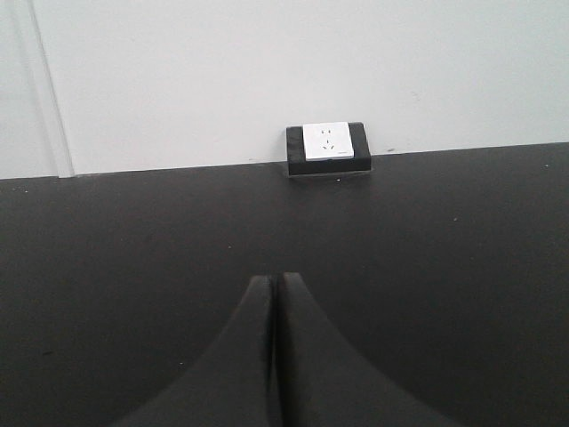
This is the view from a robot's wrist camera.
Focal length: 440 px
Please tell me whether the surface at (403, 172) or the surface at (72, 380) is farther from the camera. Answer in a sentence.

Seen from the camera, of the surface at (403, 172) and the surface at (72, 380) the further one is the surface at (403, 172).

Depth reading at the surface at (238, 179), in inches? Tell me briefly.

The depth of the surface at (238, 179) is 31.0 inches.

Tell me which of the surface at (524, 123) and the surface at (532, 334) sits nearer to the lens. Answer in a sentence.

Checking the surface at (524, 123) against the surface at (532, 334), the one with less depth is the surface at (532, 334).

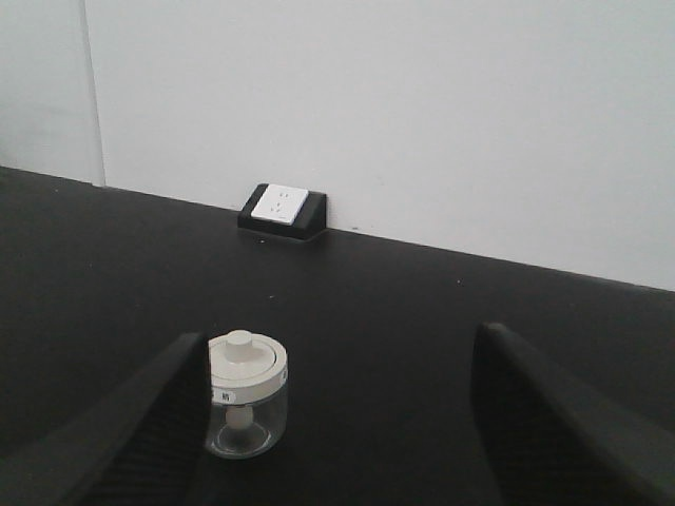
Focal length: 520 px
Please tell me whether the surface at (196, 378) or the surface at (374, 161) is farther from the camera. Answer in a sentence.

Seen from the camera, of the surface at (196, 378) and the surface at (374, 161) the further one is the surface at (374, 161).

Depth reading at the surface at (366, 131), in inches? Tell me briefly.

The depth of the surface at (366, 131) is 36.6 inches.

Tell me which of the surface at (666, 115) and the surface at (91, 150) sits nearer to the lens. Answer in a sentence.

Checking the surface at (666, 115) against the surface at (91, 150), the one with less depth is the surface at (666, 115).

